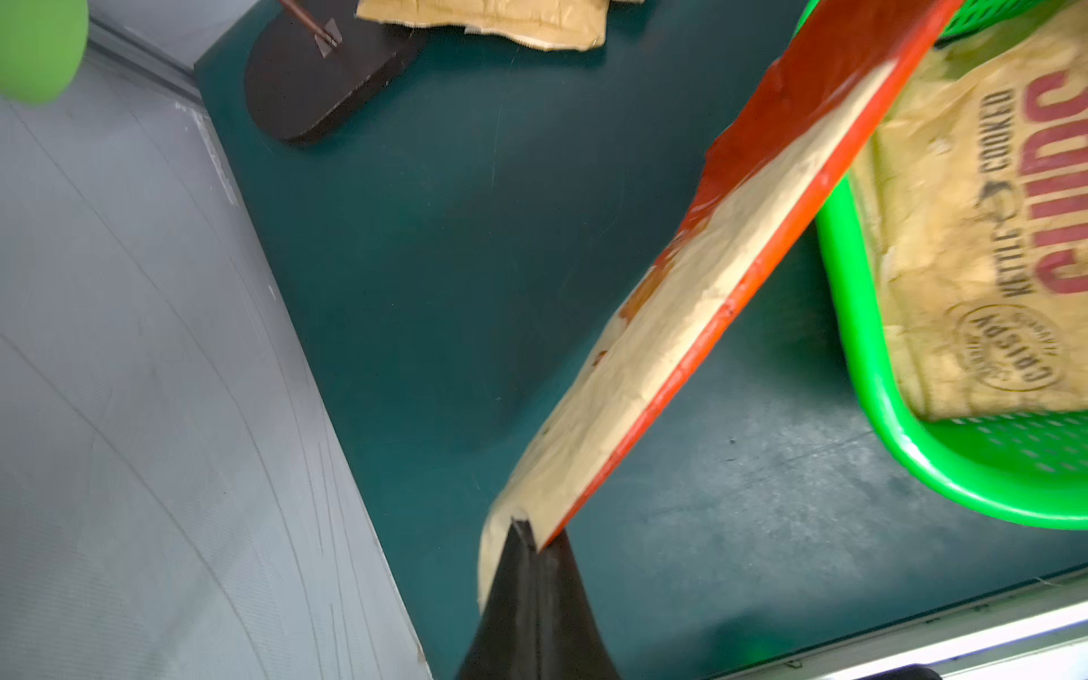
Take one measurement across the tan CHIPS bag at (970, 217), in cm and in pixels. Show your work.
Actual span ≈ 19.0 cm
Edges: (970, 38), (970, 415)
Span in the image = 415 - 38 = 377 px
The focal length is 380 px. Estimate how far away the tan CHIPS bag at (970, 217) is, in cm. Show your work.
Depth = focal length · actual span / span in the image = 380 · 19.0 / 377 = 19.2 cm
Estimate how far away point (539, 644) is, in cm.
6.1
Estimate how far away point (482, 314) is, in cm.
32.7
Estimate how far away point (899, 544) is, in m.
0.252
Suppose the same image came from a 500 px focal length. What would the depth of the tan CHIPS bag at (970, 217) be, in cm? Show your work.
Depth = focal length · actual span / span in the image = 500 · 19.0 / 377 = 25.2 cm
